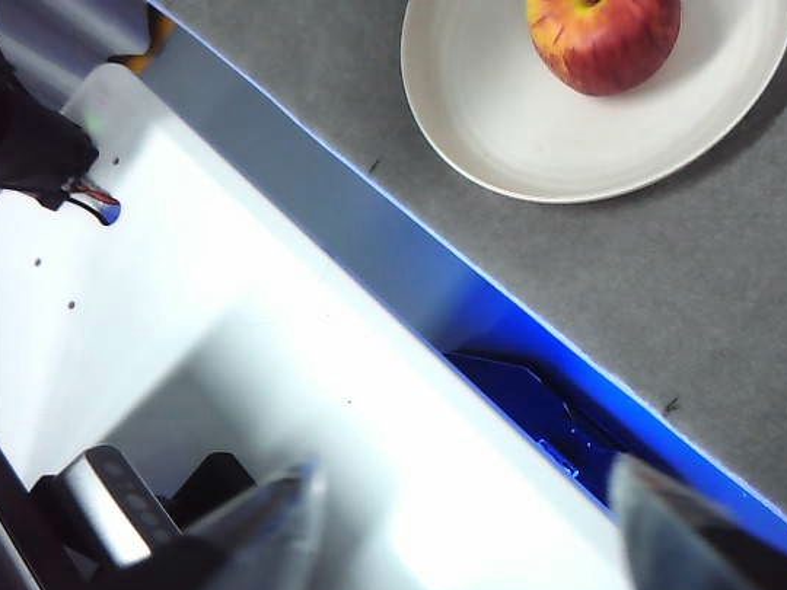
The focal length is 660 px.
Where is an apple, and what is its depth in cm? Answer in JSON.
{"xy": [605, 47], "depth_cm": 30.6}
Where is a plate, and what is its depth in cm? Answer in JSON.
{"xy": [507, 124], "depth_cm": 36.3}
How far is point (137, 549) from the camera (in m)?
0.279
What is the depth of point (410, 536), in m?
0.345
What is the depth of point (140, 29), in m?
1.442
